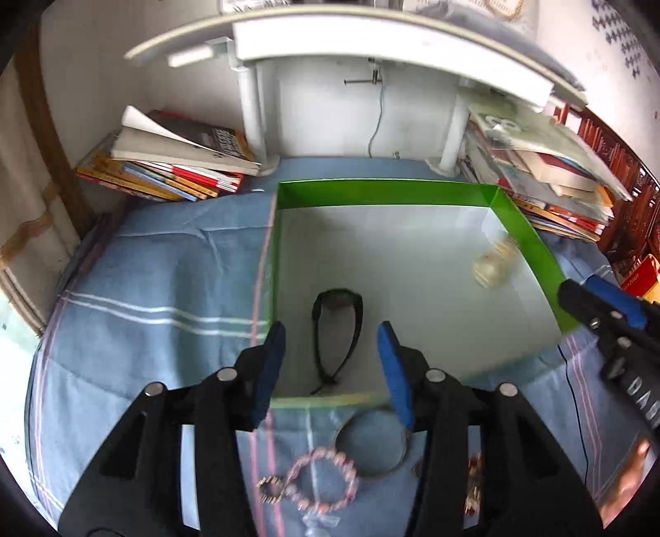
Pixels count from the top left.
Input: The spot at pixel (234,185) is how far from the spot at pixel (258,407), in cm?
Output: 33.7 cm
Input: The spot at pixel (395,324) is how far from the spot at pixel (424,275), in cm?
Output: 6.9 cm
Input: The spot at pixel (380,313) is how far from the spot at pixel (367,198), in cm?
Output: 12.3 cm
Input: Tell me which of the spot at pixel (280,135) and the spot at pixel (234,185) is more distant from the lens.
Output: the spot at pixel (280,135)
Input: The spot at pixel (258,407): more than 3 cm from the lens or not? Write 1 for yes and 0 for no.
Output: 1
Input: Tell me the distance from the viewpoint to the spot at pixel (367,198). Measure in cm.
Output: 26.9 cm
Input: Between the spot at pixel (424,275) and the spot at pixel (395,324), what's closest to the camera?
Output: the spot at pixel (395,324)
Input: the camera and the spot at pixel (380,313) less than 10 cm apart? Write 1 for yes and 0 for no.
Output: 0
